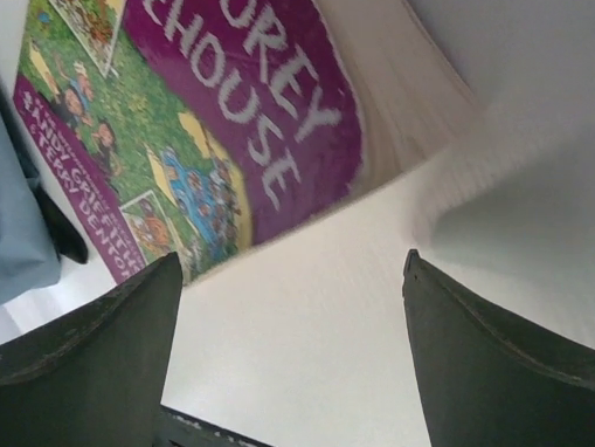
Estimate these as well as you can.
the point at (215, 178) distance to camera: 5.9 inches.
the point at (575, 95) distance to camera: 4.2 inches.
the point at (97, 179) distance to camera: 8.7 inches.
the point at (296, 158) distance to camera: 4.6 inches.
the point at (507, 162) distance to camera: 4.9 inches.
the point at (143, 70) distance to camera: 6.1 inches.
